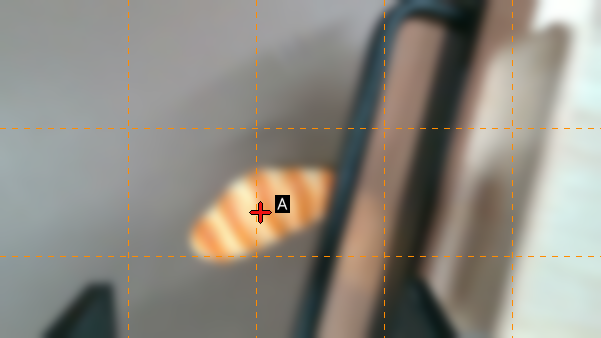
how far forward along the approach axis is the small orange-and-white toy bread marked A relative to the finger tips I'd say 22.5 cm.
